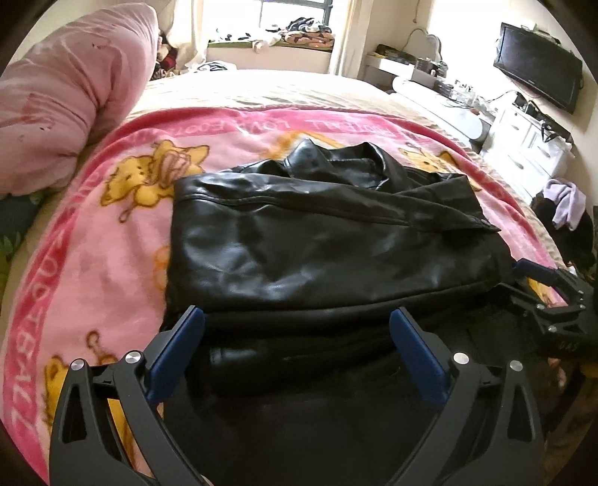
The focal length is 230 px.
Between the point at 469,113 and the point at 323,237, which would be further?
the point at 469,113

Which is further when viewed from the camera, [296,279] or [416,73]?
[416,73]

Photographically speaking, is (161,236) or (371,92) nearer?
(161,236)

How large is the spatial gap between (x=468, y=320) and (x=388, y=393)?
13.1 centimetres

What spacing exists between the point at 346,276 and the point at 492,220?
1.242ft

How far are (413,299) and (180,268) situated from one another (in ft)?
0.623

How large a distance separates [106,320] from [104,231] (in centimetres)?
13.1

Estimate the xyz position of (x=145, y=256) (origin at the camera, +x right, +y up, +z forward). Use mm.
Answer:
(-161, -11, 207)

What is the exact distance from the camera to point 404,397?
0.449 ft

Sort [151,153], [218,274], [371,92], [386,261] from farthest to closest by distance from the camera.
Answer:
1. [371,92]
2. [151,153]
3. [386,261]
4. [218,274]

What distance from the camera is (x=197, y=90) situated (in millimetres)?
735

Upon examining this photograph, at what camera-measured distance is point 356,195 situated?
0.243 metres

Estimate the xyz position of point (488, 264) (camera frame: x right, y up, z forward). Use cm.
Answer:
(22.5, -2.2, 20.0)

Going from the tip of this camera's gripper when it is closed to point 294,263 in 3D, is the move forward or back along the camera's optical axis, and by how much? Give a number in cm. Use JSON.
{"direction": "forward", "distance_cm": 5.0}

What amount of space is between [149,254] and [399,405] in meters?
0.272

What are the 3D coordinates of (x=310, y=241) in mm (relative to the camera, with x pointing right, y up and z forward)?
(11, 4, 199)

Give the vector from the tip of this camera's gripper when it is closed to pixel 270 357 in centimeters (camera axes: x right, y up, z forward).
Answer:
(-1.7, -3.9, 0.9)

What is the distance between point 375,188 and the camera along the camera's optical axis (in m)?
0.302

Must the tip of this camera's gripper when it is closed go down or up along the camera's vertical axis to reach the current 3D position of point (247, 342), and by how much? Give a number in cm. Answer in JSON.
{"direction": "down", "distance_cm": 3.0}

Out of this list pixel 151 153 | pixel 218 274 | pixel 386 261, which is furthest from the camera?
pixel 151 153

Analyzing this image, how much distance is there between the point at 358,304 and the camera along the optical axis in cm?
16.3

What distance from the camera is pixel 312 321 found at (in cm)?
15.1

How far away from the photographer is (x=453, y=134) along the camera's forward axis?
1239mm

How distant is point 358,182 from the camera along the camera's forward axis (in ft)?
1.045

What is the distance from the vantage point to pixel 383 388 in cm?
14.3

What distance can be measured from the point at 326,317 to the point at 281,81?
1119 millimetres

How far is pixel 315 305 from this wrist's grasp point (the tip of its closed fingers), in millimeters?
30
